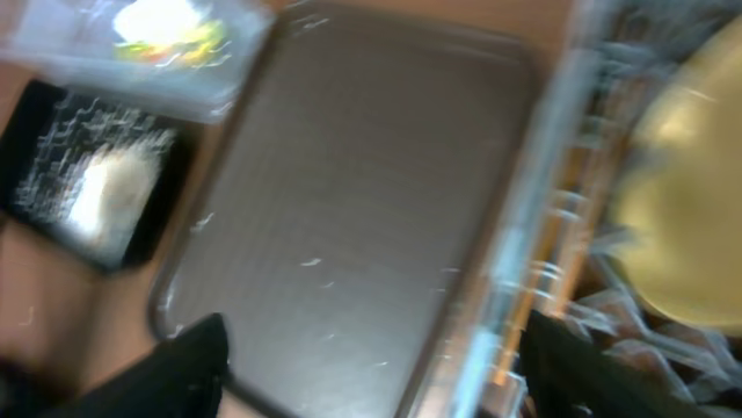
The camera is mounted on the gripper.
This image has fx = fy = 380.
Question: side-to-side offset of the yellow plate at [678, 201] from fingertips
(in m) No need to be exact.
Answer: 0.22 m right.

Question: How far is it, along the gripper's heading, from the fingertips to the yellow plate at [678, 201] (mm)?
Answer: 174 mm ahead.

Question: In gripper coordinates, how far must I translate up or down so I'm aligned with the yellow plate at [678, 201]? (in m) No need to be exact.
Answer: Go 0.04 m down.

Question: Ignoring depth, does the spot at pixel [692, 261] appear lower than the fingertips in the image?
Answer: No.

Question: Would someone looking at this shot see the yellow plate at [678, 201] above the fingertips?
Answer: Yes.

